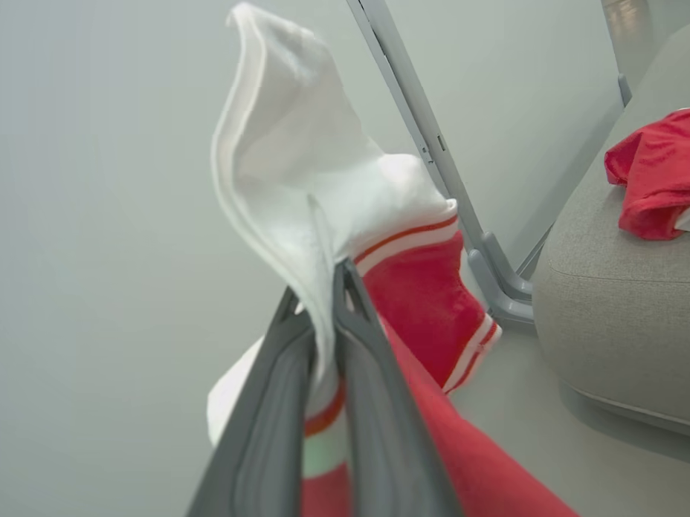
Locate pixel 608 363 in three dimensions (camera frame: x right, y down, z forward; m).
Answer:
(0.358, 0.143, 0.516)

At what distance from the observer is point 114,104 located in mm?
402

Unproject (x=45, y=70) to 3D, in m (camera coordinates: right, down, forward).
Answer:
(-0.328, -0.207, 0.354)

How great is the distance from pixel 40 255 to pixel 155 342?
0.173 metres

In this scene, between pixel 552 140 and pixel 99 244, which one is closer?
pixel 99 244

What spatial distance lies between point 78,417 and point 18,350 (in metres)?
0.110

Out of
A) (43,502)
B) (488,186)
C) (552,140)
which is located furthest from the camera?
(552,140)

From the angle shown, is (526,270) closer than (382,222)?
No

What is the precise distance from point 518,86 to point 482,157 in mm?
237

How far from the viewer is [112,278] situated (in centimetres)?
42.4

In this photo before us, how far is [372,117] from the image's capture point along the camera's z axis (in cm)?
66.5

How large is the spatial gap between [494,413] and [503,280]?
30.9 centimetres

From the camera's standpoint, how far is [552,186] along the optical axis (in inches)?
40.92

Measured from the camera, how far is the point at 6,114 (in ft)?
1.108

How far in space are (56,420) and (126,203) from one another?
0.276m

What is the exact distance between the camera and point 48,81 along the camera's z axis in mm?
357

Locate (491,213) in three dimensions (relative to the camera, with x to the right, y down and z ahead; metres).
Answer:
(0.348, -0.108, 0.887)

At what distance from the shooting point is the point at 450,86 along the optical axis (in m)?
0.779

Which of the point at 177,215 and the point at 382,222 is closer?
the point at 382,222

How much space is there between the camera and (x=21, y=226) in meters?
0.359

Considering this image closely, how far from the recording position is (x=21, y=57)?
1.110ft

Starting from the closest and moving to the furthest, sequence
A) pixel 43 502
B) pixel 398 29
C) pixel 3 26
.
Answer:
pixel 3 26 < pixel 43 502 < pixel 398 29

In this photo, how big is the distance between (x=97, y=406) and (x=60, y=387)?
50mm
